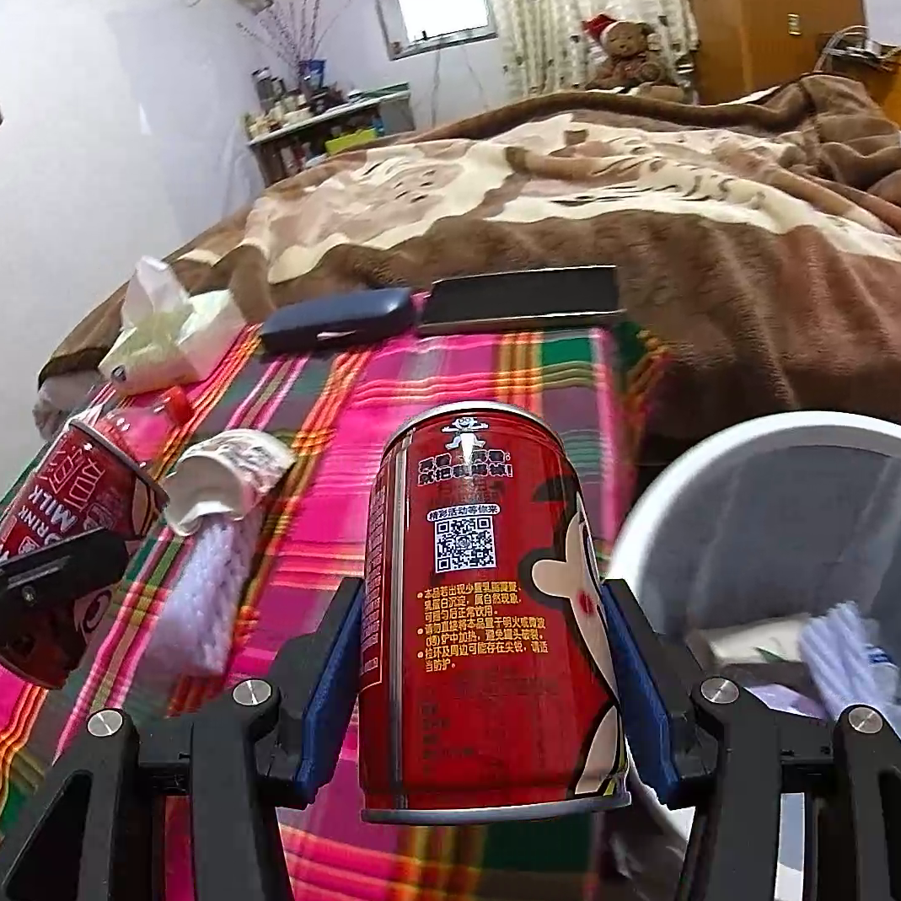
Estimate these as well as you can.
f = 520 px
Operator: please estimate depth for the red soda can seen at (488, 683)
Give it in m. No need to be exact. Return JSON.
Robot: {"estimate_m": 0.08}
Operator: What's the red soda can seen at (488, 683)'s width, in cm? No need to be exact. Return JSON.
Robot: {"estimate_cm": 5}
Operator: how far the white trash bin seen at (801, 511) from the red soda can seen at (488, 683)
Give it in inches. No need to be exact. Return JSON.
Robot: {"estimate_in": 10}
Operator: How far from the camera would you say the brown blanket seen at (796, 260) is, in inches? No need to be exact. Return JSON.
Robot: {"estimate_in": 19}
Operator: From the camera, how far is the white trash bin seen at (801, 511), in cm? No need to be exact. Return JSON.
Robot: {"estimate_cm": 26}
